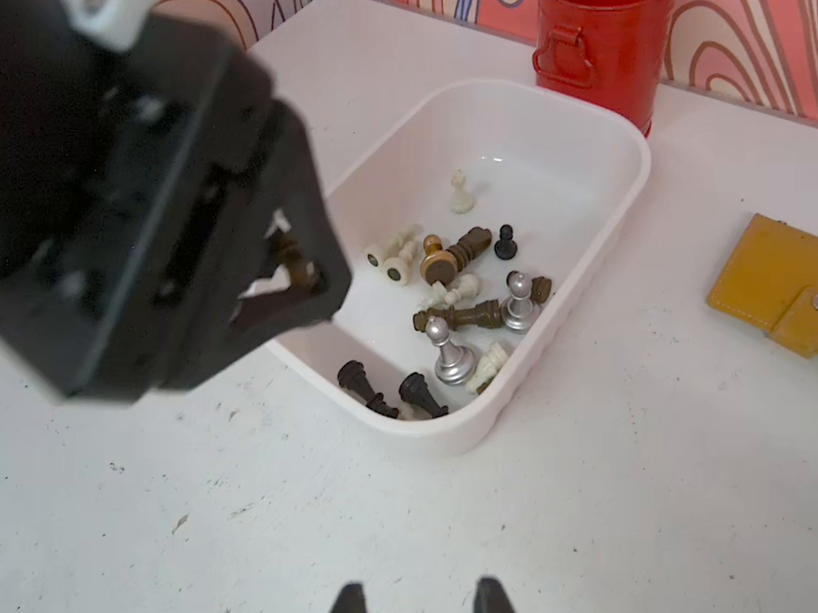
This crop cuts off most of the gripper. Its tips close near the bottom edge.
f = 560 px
* **gripper tip distance to the silver pawn at pixel [453, 369]:** 24.1 cm
* **the white pawn at pixel [459, 179] forward distance from tips along the gripper's pointing direction:** 34.4 cm
* **the white pawn at pixel [459, 179] lateral offset from jaws:** 2.3 cm to the right
